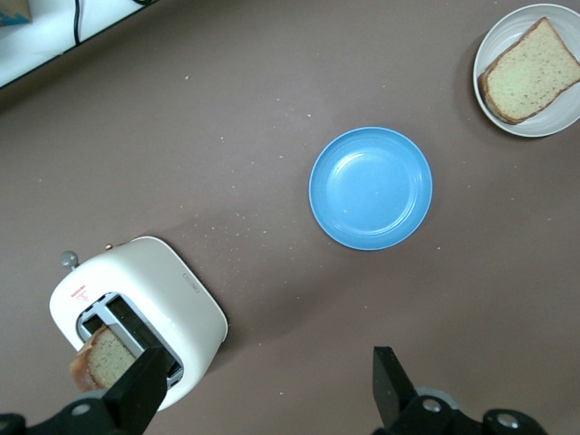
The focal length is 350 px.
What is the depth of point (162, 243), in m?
0.59
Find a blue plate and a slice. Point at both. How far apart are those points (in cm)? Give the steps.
Blue plate: pixel (372, 181), depth ≈ 57.7 cm
Slice: pixel (526, 77), depth ≈ 55.1 cm
Gap across the image ≈ 29.0 cm
Depth gap = 57.7 - 55.1 = 2.6 cm
Total distance = sqrt(gap across the image^2 + depth gap^2) = sqrt(29.0^2 + 2.6^2) = 29.1 cm
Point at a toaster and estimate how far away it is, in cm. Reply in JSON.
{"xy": [138, 289], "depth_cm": 45.2}
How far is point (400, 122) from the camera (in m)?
0.57
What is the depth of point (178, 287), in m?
0.53
